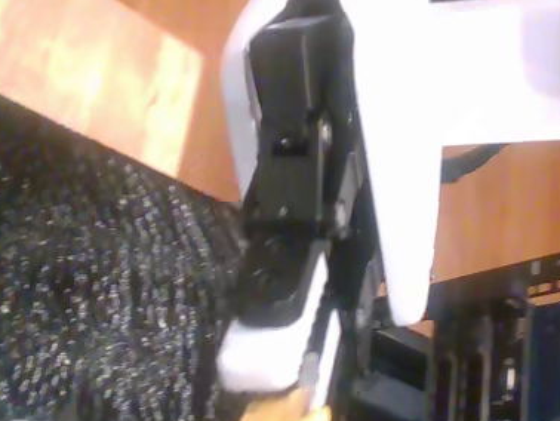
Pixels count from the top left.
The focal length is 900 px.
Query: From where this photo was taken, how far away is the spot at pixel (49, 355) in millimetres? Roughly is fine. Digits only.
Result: 580
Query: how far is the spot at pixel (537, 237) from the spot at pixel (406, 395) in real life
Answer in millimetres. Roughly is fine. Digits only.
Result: 2073
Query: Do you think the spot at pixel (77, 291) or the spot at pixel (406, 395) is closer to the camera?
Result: spot at pixel (77, 291)
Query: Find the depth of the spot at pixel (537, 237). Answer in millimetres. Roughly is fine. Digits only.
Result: 2662
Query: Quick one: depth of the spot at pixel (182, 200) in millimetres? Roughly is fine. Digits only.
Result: 672
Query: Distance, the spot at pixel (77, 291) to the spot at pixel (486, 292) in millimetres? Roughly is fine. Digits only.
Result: 293
